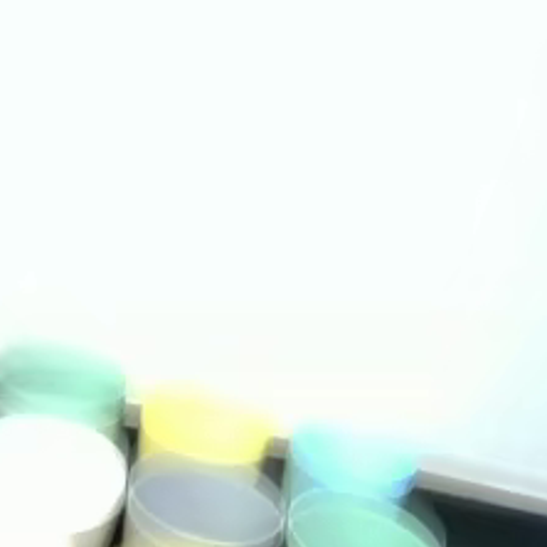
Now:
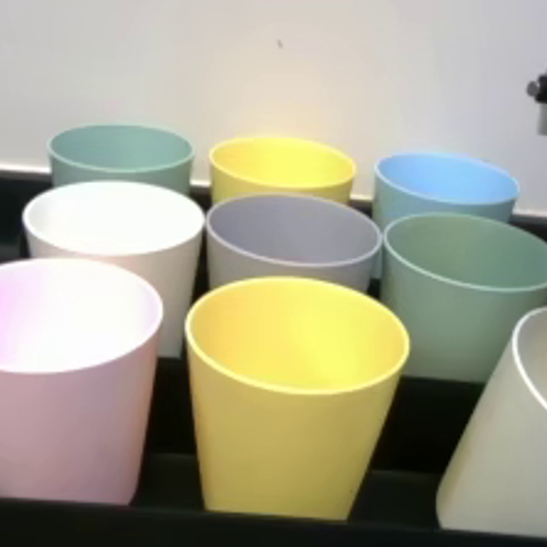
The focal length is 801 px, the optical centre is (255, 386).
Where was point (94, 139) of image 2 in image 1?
[37, 364]
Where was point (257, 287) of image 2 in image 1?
out of view
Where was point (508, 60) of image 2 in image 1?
[423, 352]
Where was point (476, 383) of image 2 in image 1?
out of view
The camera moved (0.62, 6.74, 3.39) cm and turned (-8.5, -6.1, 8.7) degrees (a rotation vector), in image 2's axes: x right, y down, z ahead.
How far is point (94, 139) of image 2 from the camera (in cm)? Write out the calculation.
In image 1: (37, 364)
Lens distortion: small
With the camera's turn undone = (37, 364) rotated by (8.5, 6.1, -8.7) degrees = (114, 273)
Parallax in y = 273 − 139 = 134 px
Pixels from centre = 273 − 386 = -113 px
Depth = (focal length × move down − pixels from centre × move ahead) ÷ parallax = (801 × 6.74 − (-113) × 3.39) ÷ 134 = (5398.74 − (-383.07)) ÷ 134 = 5781.81 ÷ 134 = 43.1 cm
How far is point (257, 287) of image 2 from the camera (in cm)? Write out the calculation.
In image 1: out of view, so can't triangulate
Estimated depth ≈ 29.4 cm
